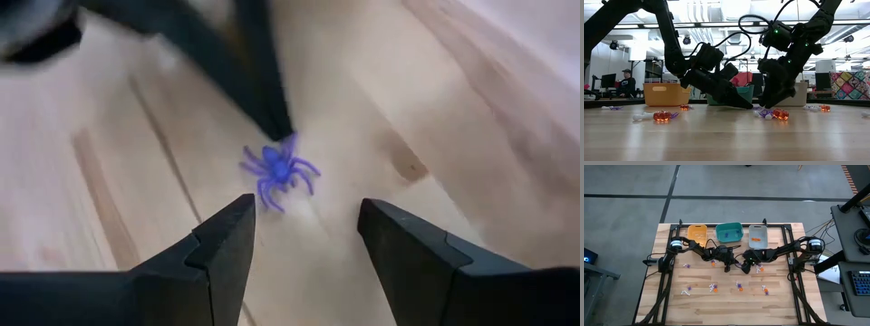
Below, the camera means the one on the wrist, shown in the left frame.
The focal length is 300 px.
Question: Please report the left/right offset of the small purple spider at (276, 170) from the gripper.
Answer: That's 0.015 m left.

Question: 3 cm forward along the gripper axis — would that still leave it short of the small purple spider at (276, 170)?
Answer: nope

